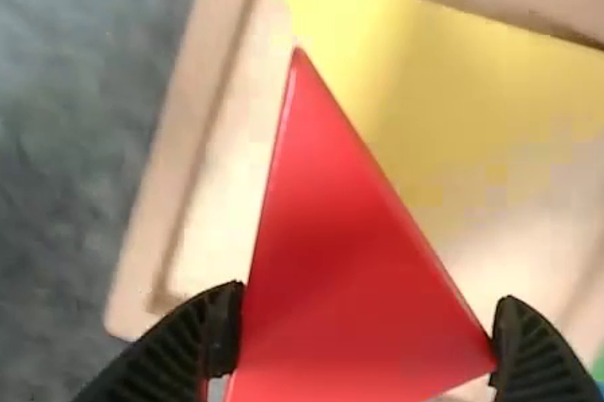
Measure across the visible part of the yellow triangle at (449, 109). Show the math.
Actual size ≈ 4.7 cm
Opposite edges: (421, 210), (477, 16)
Size in pixels = √((477 - 421)² + (210 - 16)²) = 202 px
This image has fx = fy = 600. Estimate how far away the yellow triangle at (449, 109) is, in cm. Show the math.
Depth = focal length · actual size / size in pixels = 600 · 4.7 / 202 = 14.0 cm
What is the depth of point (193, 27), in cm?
13.8
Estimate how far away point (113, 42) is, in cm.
14.4
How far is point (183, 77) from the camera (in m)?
0.142
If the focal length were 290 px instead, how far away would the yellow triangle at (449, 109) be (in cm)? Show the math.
Depth = focal length · actual size / size in pixels = 290 · 4.7 / 202 = 6.7 cm
